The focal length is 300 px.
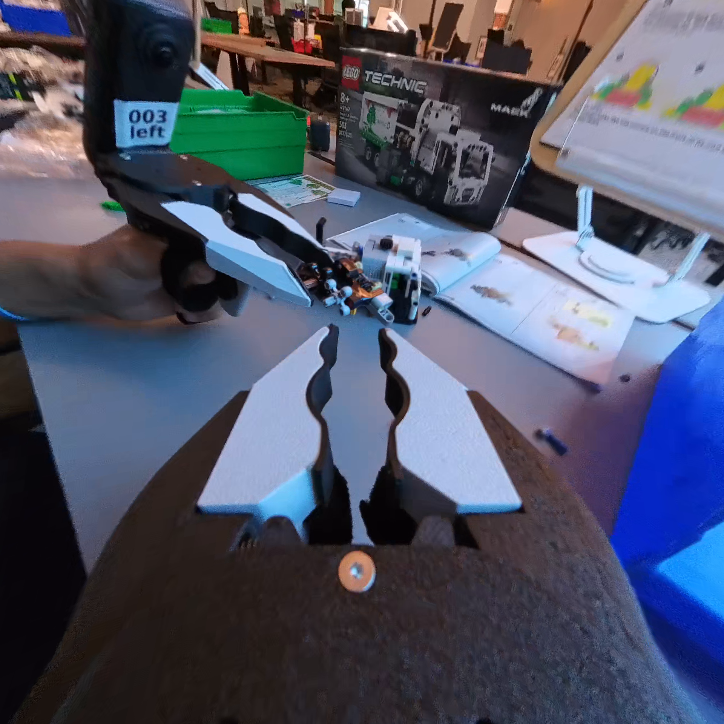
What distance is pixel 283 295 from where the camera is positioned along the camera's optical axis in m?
0.176

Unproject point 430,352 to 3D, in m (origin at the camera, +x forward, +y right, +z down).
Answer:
(0.303, 0.069, -0.009)

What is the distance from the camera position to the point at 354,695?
0.125 feet

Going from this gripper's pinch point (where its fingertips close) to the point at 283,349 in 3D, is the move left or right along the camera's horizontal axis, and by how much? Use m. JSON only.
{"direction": "left", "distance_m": 0.073}

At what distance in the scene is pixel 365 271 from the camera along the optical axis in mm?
297

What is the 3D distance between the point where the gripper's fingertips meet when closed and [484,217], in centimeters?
48.4

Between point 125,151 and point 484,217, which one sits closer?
point 125,151

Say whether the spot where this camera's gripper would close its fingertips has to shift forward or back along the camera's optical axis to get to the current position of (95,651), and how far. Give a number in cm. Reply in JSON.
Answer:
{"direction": "back", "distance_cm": 10.8}

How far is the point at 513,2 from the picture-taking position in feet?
15.424

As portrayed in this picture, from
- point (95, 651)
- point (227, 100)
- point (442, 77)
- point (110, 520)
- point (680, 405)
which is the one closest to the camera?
point (95, 651)

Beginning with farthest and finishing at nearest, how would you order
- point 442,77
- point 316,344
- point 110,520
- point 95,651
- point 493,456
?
point 442,77 > point 110,520 > point 316,344 > point 493,456 > point 95,651

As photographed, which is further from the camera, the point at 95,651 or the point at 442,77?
the point at 442,77

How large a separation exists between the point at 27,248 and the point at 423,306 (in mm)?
352

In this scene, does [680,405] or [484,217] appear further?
[484,217]

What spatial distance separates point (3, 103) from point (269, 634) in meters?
1.389

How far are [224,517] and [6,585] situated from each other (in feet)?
0.658

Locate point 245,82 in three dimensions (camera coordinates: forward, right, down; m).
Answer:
(3.428, -1.313, -3.151)

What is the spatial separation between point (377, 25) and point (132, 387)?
6.332m

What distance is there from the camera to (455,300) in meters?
0.357

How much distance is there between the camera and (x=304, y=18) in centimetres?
420.7

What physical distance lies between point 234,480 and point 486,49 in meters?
3.467

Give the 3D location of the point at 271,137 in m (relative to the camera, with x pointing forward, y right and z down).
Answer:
(0.547, -0.163, -0.403)

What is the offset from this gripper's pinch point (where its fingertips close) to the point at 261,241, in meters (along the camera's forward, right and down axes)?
(0.070, -0.072, -0.073)

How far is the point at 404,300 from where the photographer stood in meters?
0.309

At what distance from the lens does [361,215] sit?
517 millimetres

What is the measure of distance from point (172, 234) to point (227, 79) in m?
4.874

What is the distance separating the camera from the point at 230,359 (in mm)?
270
